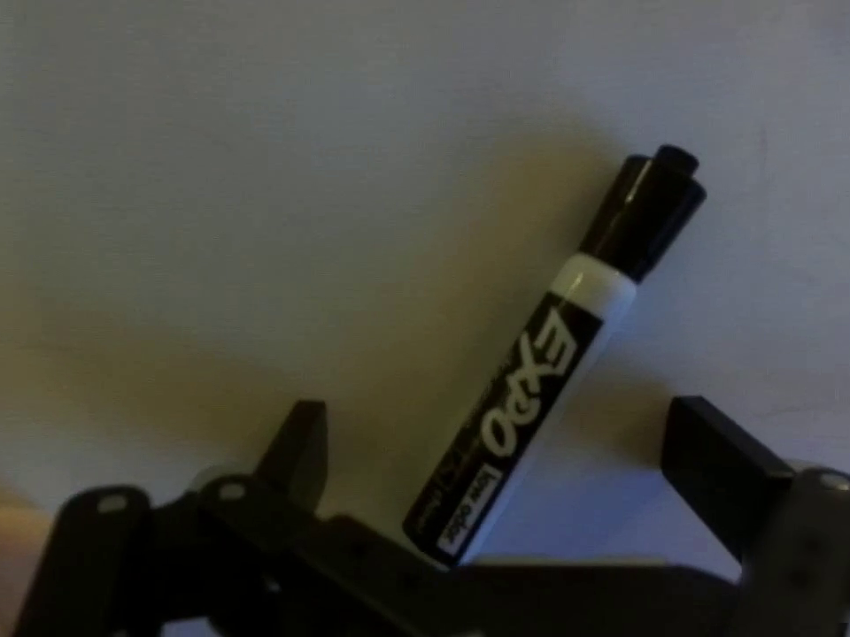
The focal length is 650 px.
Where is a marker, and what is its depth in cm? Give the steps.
Pixel: (537, 375)
Endpoints: (521, 331), (581, 370)
Apparent size = √((581 - 521)² + (370 - 331)²) = 72 px
Actual size ≈ 1.5 cm
Distance = focal length · actual size / apparent size = 650 · 1.5 / 72 = 13.5 cm
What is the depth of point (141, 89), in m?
0.14
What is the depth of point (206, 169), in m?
0.14
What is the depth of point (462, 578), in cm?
8.5
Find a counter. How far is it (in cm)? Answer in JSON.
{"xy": [155, 220], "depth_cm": 14.6}
